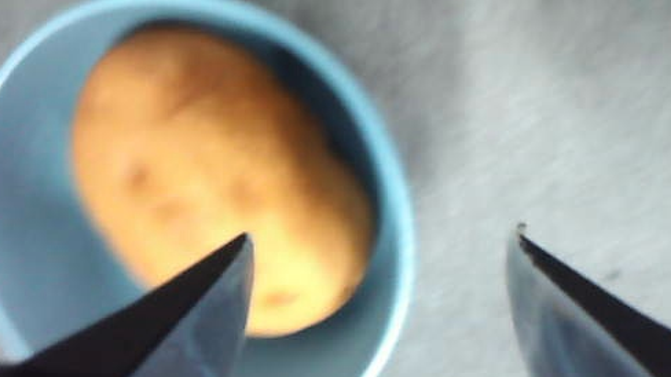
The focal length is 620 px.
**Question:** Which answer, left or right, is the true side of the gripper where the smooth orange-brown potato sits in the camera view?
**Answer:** left

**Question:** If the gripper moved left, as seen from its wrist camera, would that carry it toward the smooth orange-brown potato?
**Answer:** yes

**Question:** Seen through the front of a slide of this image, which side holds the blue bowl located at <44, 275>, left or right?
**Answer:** left

